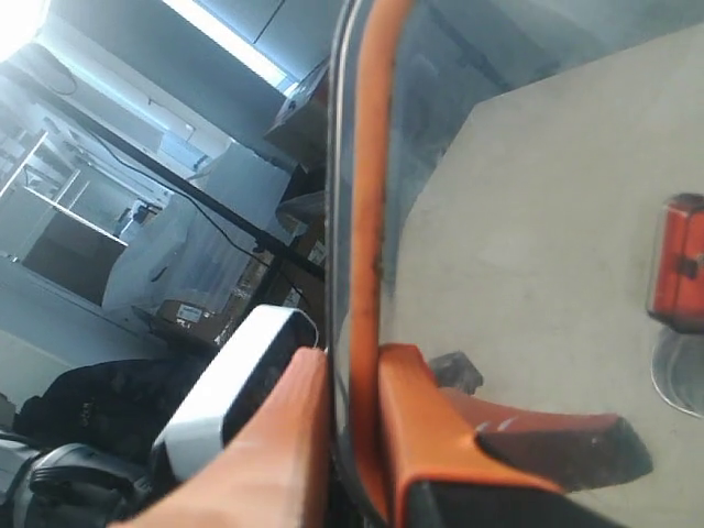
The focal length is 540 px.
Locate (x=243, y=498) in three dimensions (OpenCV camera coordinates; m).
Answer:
(-0.013, 0.031, 0.065)

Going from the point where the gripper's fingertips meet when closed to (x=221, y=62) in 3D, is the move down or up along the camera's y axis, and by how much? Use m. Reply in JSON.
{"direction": "up", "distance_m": 0.861}

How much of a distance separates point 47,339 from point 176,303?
17.29 inches

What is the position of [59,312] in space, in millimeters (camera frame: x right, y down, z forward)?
(-1010, 250, 1901)

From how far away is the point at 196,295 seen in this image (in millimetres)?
1879

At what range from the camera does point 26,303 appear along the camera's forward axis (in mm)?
1783

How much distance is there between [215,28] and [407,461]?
2.468 meters

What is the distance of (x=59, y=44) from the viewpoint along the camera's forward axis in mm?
3515

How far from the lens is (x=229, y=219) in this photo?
1.543 m

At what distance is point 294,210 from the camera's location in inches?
82.04

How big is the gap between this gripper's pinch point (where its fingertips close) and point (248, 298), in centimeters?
184.6

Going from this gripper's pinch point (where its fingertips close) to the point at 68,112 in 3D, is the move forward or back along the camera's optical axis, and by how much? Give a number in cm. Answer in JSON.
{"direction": "forward", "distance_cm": 122.5}

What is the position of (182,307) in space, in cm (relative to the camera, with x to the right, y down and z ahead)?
(-57.7, 22.7, 186.0)

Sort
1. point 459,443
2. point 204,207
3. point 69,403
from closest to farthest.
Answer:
point 459,443 → point 69,403 → point 204,207

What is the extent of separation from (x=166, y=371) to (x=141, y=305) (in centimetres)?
74.6

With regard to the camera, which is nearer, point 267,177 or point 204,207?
point 204,207

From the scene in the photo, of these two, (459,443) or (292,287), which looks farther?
(292,287)

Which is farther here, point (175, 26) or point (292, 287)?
point (175, 26)

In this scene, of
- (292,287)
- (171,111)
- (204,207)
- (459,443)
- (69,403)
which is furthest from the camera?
(171,111)

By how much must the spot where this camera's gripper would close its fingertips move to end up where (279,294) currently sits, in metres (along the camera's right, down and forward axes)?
(-0.250, 0.153, 1.778)

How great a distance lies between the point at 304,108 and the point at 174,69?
1.281 metres

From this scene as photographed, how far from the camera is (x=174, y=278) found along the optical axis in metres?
1.876

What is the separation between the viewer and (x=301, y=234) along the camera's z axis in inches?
86.14

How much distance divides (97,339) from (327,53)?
1.283 m

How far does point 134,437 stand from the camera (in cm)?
115.9

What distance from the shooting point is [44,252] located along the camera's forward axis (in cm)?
231.7

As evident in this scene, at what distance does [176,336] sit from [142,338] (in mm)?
295
